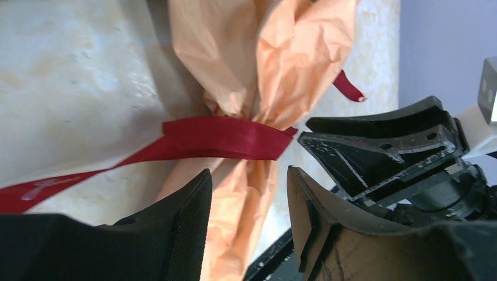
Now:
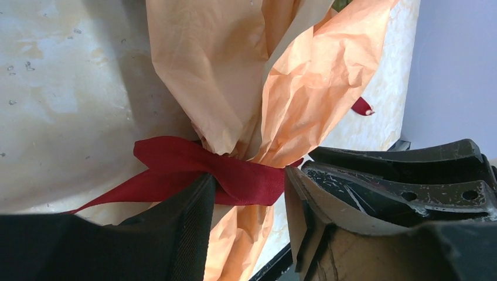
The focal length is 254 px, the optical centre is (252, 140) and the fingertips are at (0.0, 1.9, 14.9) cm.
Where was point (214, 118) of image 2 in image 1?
[223, 85]
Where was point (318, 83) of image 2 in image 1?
[305, 62]
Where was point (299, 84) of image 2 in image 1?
[289, 60]
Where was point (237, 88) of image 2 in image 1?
[238, 61]
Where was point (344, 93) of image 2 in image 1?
[327, 67]
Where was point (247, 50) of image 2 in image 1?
[244, 31]
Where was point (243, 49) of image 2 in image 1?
[241, 30]
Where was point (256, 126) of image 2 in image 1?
[256, 92]
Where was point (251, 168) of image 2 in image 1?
[255, 126]
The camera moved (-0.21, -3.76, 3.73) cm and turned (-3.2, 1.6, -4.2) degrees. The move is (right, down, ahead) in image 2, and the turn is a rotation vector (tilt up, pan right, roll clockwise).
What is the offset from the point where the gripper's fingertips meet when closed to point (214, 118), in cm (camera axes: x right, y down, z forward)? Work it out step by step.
Same point in image 1: (223, 85)
Lens distortion: small
Corrected for the turn = (223, 85) rotated by (3.2, -1.6, 4.2) degrees = (220, 67)
Shift in y = 67 - 118 = -51 px
Pixels from centre = 67 - 140 = -73 px
Depth = (focal length * move down - pixels from centre * move ahead) / shift = (254 * (-3.76) - (-73) * 3.73) / (-51) = (-955.04 - (-272.29)) / (-51) = -682.75 / (-51) = 13.4 cm
Right of the camera = (x - centre x) * depth / focal length = (214 - 252) * 13.4 / 254 = -2.0 cm
Down from the camera = (y - centre y) * depth / focal length = (118 - 140) * 13.4 / 254 = -1.2 cm
From the fingertips = (right, down, depth) - fingertips = (-2.0, -1.2, 13.4) - (0.0, 1.9, 14.9) = (-2.0, -3.1, -1.5) cm
Between the fingers? no
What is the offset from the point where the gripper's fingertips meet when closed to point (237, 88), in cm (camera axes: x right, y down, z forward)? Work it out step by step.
Same point in image 1: (238, 61)
Lens distortion: small
Corrected for the turn = (238, 61) rotated by (3.2, -1.6, 4.2) degrees = (237, 44)
Shift in y = 44 - 88 = -44 px
Pixels from centre = 44 - 140 = -96 px
Depth = (focal length * move down - pixels from centre * move ahead) / shift = (254 * (-3.76) - (-96) * 3.73) / (-44) = (-955.04 - (-358.08)) / (-44) = -596.96 / (-44) = 13.6 cm
Right of the camera = (x - centre x) * depth / focal length = (237 - 252) * 13.6 / 254 = -0.8 cm
Down from the camera = (y - centre y) * depth / focal length = (88 - 140) * 13.6 / 254 = -2.8 cm
From the fingertips = (right, down, depth) - fingertips = (-0.8, -2.8, 13.6) - (0.0, 1.9, 14.9) = (-0.8, -4.7, -1.3) cm
Between the fingers? no
